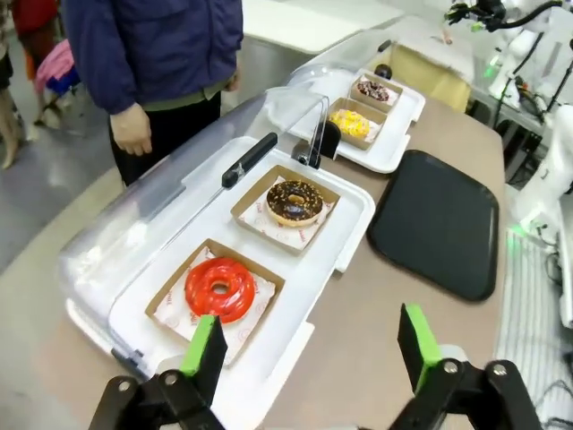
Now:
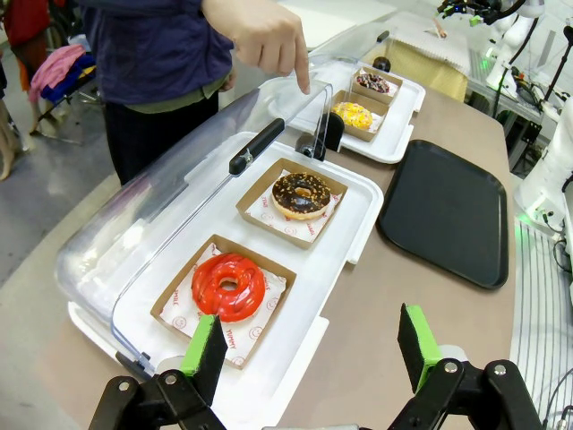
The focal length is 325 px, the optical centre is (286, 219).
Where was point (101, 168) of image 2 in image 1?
[103, 161]
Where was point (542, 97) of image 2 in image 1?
[544, 108]
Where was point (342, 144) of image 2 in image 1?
[338, 152]
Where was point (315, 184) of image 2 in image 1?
[308, 193]
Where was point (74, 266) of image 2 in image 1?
[75, 268]
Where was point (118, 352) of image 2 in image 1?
[113, 348]
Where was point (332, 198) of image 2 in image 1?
[325, 206]
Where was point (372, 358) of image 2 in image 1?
[355, 364]
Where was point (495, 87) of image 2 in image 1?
[498, 96]
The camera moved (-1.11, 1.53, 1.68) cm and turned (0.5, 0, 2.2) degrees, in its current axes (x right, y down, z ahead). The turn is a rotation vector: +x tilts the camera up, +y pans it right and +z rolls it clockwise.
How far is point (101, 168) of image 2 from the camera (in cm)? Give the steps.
In image 1: (103, 161)
Lens distortion: too large to triangulate
Estimated depth ≈ 173.2 cm
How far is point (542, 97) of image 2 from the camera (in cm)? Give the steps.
In image 1: (544, 108)
Lens distortion: too large to triangulate
Estimated depth ≈ 131.6 cm
